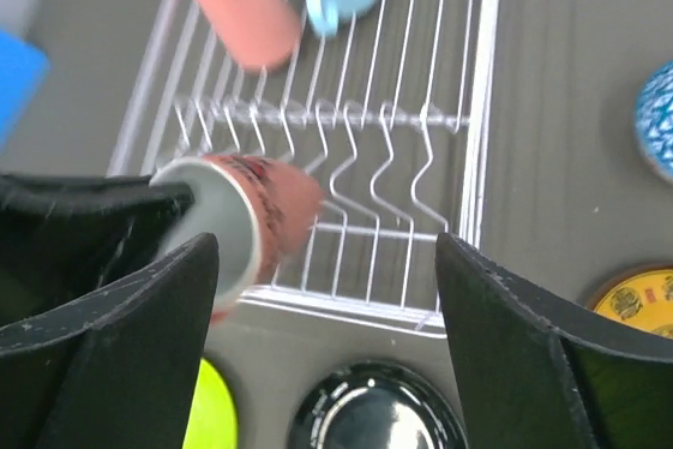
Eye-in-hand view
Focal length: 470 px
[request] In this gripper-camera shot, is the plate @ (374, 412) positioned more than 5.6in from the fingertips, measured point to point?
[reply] yep
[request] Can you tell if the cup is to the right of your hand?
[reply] nope
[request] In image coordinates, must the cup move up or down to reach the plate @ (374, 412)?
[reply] down
